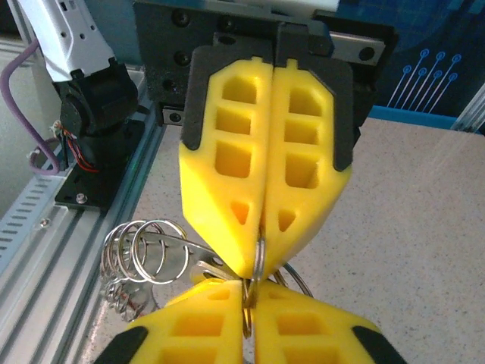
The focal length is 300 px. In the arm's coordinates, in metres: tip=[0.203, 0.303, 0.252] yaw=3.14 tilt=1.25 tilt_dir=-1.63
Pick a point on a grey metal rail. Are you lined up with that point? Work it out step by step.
Grey metal rail: pixel (45, 221)
Where the gripper would land, going straight down: (248, 295)
Offset right in the image ~ -0.214 m
Offset up in the image ~ 0.187 m
Image right, in the arm's axes = (cos(yaw), sin(yaw)) = (cos(3.14), sin(3.14)) = (-1.000, 0.002)
Image up, in the arm's axes = (-sin(yaw), cos(yaw)) = (-0.002, -1.000)
Move = offset right * image right + offset up * image up = -0.214 * (-1.000, 0.002) + 0.187 * (-0.002, -1.000) = (0.214, -0.187) m
New position = tip + move = (0.203, 0.303) + (0.214, -0.187) = (0.417, 0.116) m
Distance to move = sqrt(0.214**2 + (-0.187)**2) = 0.284 m
Lined up (within 0.02 m)? 0.284 >= 0.02, so no
